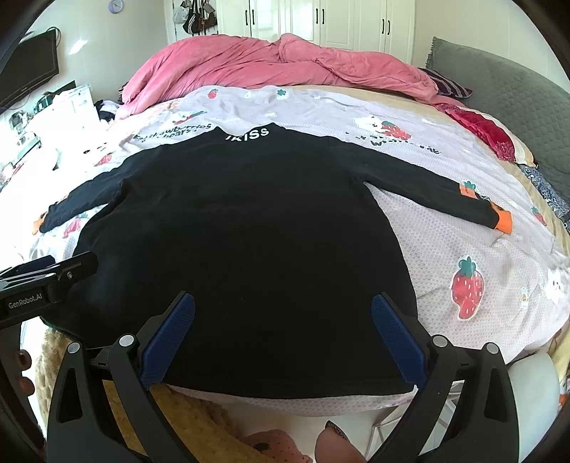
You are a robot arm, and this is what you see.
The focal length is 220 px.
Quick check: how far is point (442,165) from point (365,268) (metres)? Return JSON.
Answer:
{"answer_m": 0.364}
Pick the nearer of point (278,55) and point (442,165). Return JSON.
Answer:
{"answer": "point (442,165)"}
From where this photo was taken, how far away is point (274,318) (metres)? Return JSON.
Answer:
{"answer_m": 0.180}
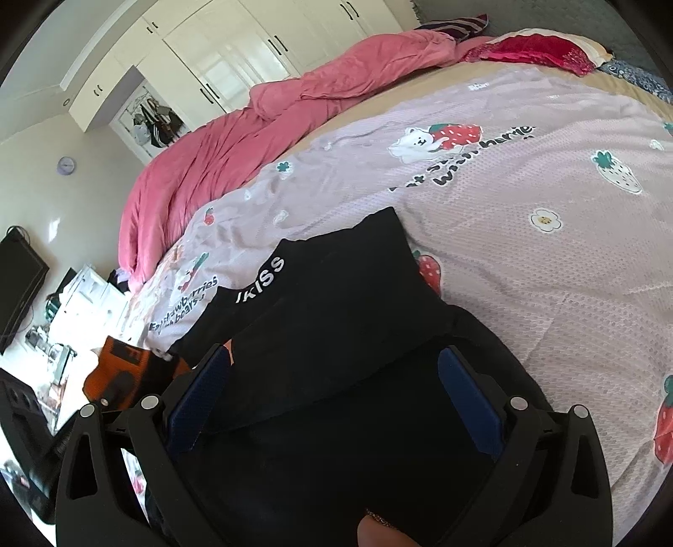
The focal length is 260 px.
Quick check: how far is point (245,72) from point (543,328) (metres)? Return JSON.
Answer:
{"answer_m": 2.776}
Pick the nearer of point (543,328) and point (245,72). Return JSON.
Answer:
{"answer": "point (543,328)"}
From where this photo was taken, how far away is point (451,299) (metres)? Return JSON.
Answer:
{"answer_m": 0.192}
